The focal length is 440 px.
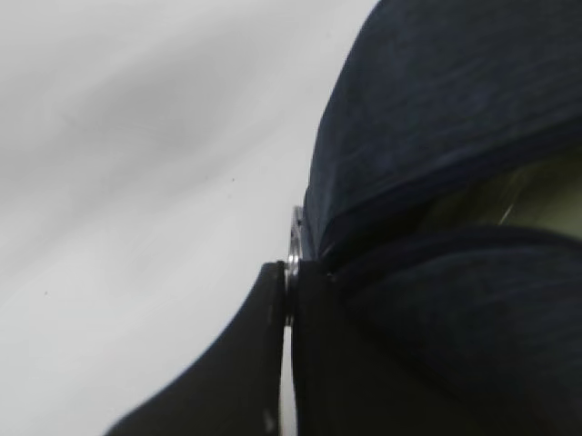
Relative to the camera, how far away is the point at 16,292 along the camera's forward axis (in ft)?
0.910

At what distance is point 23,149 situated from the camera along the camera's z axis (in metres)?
0.345

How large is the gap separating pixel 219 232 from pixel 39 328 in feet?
0.384

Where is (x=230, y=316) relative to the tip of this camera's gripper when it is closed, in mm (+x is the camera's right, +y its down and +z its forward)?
(-35, 41, 138)

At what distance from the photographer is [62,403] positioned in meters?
0.238

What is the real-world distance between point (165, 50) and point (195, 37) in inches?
1.18

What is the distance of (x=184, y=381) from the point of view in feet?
0.229

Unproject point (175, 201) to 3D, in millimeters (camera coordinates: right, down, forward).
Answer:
(-82, 0, 309)

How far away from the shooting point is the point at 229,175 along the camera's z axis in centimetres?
31.8

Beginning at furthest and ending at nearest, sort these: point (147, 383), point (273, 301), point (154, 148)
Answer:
point (154, 148) > point (147, 383) > point (273, 301)

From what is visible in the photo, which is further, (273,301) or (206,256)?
(206,256)

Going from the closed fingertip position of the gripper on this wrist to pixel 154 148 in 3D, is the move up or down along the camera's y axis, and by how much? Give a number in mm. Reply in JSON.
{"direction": "up", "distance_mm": 66}

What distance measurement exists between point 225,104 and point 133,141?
7.7 centimetres

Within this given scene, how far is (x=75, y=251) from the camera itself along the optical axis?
0.958 feet

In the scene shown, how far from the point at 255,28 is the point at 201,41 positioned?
0.050 metres

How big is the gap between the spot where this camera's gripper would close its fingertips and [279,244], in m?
0.163

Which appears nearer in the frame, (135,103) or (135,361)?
(135,361)

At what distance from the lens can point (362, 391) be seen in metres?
0.066

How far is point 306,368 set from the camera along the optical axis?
74mm

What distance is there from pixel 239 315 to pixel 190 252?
0.661 feet

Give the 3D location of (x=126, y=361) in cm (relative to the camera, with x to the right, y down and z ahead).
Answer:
(-9.2, 8.9, 24.9)

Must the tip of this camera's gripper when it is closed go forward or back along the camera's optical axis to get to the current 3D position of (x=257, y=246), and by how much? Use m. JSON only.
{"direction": "forward", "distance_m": 0.162}

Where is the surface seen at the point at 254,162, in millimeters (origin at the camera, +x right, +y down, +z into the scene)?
(-28, -29, 324)

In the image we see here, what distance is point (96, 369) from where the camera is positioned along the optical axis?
0.247 metres

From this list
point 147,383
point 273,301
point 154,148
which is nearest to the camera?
point 273,301

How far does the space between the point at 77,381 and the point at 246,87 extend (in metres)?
0.242

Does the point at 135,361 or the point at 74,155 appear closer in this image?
the point at 135,361
